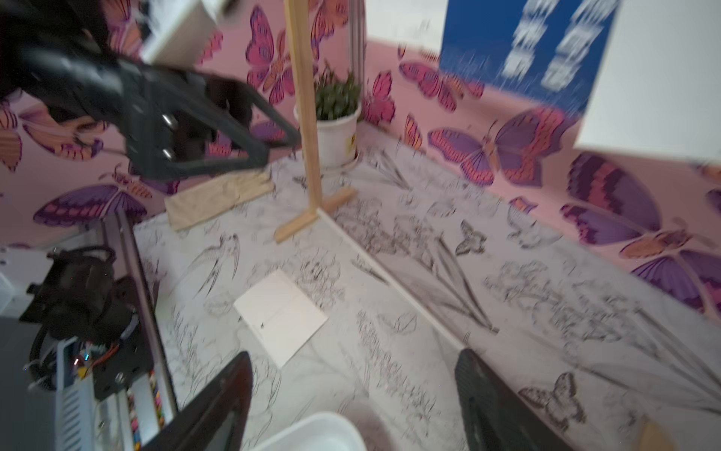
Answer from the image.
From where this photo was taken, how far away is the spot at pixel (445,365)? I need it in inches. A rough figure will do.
15 inches
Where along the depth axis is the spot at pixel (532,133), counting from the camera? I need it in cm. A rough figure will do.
52 centimetres
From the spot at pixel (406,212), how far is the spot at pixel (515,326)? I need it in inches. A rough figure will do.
11 inches
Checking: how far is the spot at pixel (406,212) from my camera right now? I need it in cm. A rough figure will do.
59 centimetres
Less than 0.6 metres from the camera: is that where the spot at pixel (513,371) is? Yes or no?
yes
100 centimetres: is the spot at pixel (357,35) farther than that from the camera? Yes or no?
no
